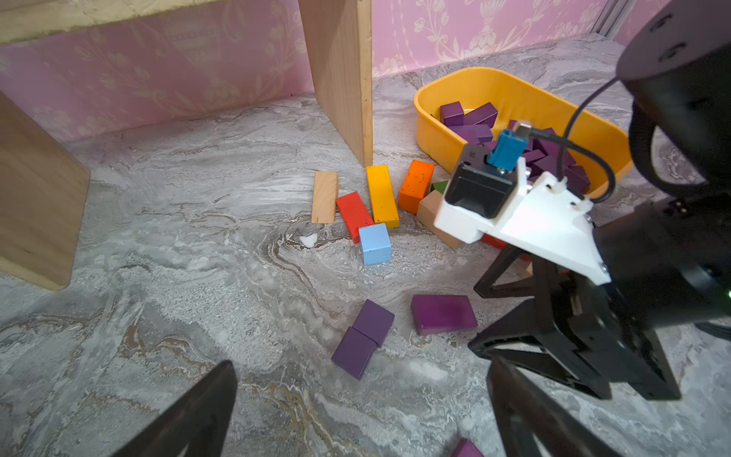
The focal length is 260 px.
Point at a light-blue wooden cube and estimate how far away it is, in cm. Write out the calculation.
Location: (374, 243)
Edge pixels: (373, 225), (379, 263)
Apparent span = √((379 − 373)² + (263 − 225)²) = 38 px
True span ≈ 4.0 cm
Distance from the camera = focal length × true span / apparent span = 260 × 4.0 / 38 = 27.4 cm
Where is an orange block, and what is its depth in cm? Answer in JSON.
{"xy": [415, 183], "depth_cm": 31.2}
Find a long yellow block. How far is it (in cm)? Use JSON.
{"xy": [381, 195], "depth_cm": 32.3}
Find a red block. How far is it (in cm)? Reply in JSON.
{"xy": [355, 215], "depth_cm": 30.8}
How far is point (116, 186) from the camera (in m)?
0.375
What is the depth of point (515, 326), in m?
0.161
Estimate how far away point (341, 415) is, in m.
0.212
